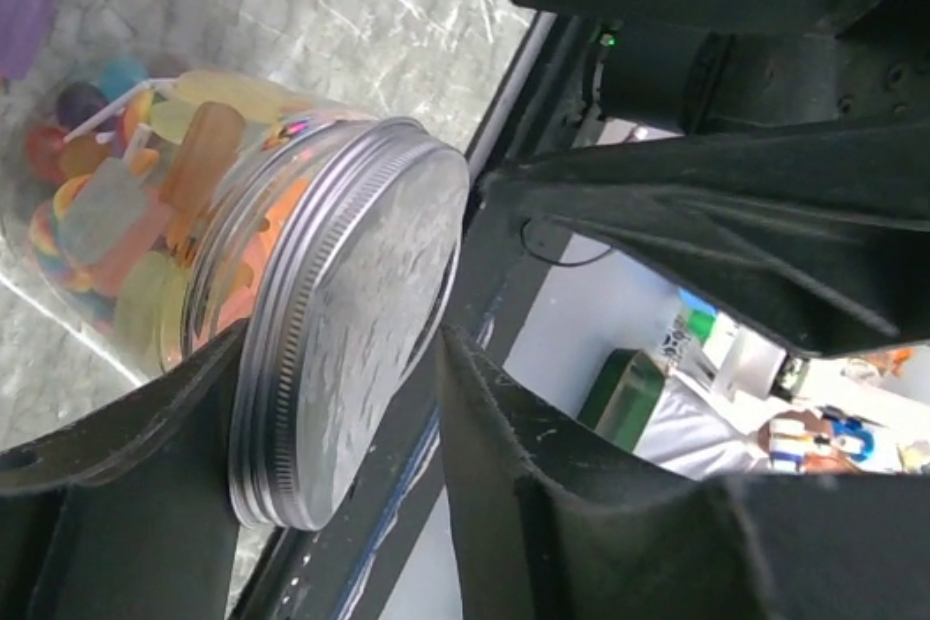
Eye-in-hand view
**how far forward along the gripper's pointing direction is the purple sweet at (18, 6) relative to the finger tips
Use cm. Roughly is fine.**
8 centimetres

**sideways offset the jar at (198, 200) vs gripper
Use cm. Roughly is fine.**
Left 3 centimetres

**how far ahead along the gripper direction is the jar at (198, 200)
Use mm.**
25 millimetres

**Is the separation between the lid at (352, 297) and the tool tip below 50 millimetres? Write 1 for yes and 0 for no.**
1

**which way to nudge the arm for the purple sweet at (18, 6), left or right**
Left

